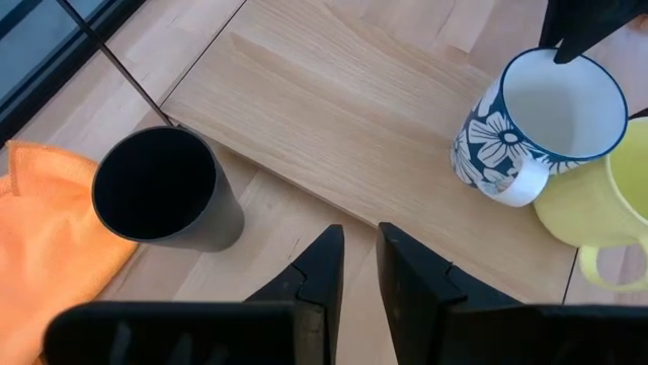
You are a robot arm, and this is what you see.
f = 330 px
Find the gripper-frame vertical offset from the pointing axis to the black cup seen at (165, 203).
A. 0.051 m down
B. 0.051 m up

A. 0.051 m down

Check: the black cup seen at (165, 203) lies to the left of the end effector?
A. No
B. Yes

B. Yes

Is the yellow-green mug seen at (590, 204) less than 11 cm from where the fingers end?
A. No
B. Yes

A. No

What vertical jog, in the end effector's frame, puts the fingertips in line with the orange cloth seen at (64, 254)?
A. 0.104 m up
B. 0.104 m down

B. 0.104 m down

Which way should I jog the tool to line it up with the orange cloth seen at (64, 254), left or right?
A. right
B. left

B. left

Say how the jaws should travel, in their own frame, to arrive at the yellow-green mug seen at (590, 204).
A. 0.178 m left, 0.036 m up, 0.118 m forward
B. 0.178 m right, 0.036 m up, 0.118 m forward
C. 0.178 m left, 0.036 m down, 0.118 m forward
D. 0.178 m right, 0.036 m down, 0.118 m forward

D. 0.178 m right, 0.036 m down, 0.118 m forward

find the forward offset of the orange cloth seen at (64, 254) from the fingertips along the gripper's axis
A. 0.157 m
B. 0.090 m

A. 0.157 m

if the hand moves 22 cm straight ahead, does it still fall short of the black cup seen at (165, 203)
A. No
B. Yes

A. No

